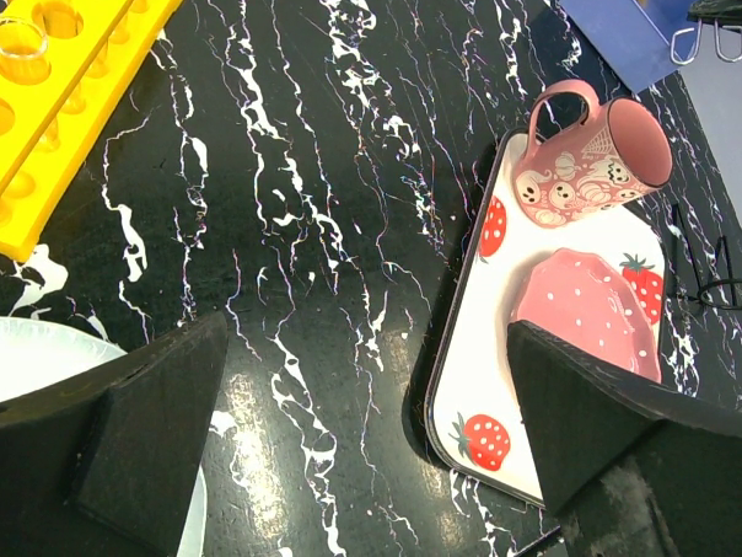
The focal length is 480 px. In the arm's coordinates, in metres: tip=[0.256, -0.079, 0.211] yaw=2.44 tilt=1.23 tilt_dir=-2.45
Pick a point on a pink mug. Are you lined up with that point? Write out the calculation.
Pink mug: at (607, 160)
Spot straight below the gripper: (232, 379)
Error right in the image: about 0.261 m
Error up in the image: about 0.182 m
Image right, in the arm's axes = (cos(yaw), sin(yaw)) = (cos(2.44), sin(2.44)) = (-0.764, 0.645)
Image up, in the arm's axes = (-sin(yaw), cos(yaw)) = (-0.645, -0.764)
Move = error right * image right + error up * image up = 0.261 * (-0.764, 0.645) + 0.182 * (-0.645, -0.764) = (-0.317, 0.029) m
New position = tip + move = (0.256, -0.079) + (-0.317, 0.029) = (-0.061, -0.050) m
Length of the move = sqrt((-0.317)^2 + 0.029^2) = 0.318 m
Lined up (within 0.02 m)? 0.318 >= 0.02, so no
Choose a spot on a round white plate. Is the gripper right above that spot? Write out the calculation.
Round white plate: at (31, 354)
Spot straight below the gripper: (232, 379)
Error right in the image: about -0.110 m
Error up in the image: about 0.003 m
Image right, in the arm's axes = (cos(yaw), sin(yaw)) = (cos(2.44), sin(2.44)) = (-0.764, 0.645)
Image up, in the arm's axes = (-sin(yaw), cos(yaw)) = (-0.645, -0.764)
Move = error right * image right + error up * image up = -0.110 * (-0.764, 0.645) + 0.003 * (-0.645, -0.764) = (0.082, -0.073) m
New position = tip + move = (0.256, -0.079) + (0.082, -0.073) = (0.338, -0.152) m
Length of the move = sqrt(0.082^2 + (-0.073)^2) = 0.110 m
Lined up (within 0.02 m)? 0.110 >= 0.02, so no
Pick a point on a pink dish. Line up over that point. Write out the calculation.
Pink dish: at (574, 295)
Spot straight below the gripper: (232, 379)
Error right in the image: about 0.324 m
Error up in the image: about 0.098 m
Image right, in the arm's axes = (cos(yaw), sin(yaw)) = (cos(2.44), sin(2.44)) = (-0.764, 0.645)
Image up, in the arm's axes = (-sin(yaw), cos(yaw)) = (-0.645, -0.764)
Move = error right * image right + error up * image up = 0.324 * (-0.764, 0.645) + 0.098 * (-0.645, -0.764) = (-0.311, 0.134) m
New position = tip + move = (0.256, -0.079) + (-0.311, 0.134) = (-0.055, 0.055) m
Length of the move = sqrt((-0.311)^2 + 0.134^2) = 0.339 m
Lined up to begin with (within 0.02 m)? 0.339 >= 0.02, so no
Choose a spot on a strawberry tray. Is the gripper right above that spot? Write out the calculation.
Strawberry tray: at (473, 414)
Spot straight below the gripper: (232, 379)
Error right in the image: about 0.198 m
Error up in the image: about -0.019 m
Image right, in the arm's axes = (cos(yaw), sin(yaw)) = (cos(2.44), sin(2.44)) = (-0.764, 0.645)
Image up, in the arm's axes = (-sin(yaw), cos(yaw)) = (-0.645, -0.764)
Move = error right * image right + error up * image up = 0.198 * (-0.764, 0.645) + (-0.019) * (-0.645, -0.764) = (-0.139, 0.142) m
New position = tip + move = (0.256, -0.079) + (-0.139, 0.142) = (0.117, 0.063) m
Length of the move = sqrt((-0.139)^2 + 0.142^2) = 0.199 m
Lined up (within 0.02 m)? 0.199 >= 0.02, so no
